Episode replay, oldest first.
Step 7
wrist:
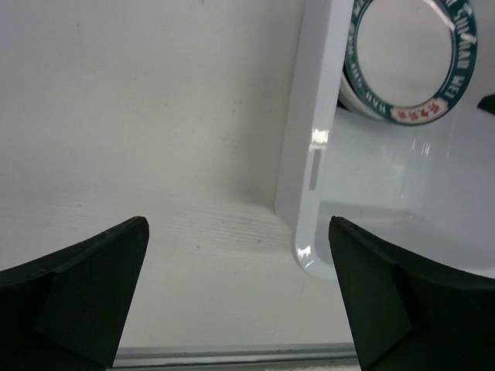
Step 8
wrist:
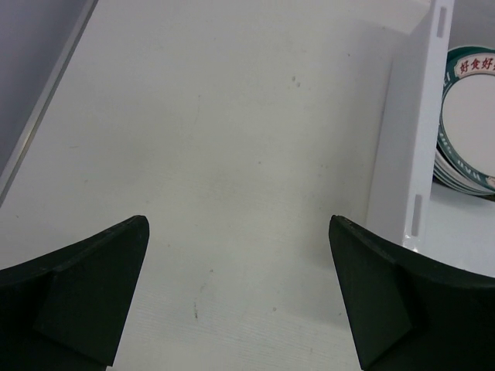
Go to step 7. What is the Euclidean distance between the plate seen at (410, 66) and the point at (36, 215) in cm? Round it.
Close to 50 cm.
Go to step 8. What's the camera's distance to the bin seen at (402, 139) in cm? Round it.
It's about 31 cm away.
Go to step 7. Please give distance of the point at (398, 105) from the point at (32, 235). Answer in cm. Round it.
Looks like 48 cm.
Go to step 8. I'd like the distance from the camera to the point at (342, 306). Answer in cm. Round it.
I'd estimate 38 cm.
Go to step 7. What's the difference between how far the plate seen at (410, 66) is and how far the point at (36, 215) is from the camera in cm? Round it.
The plate seen at (410, 66) is 7 cm farther back.
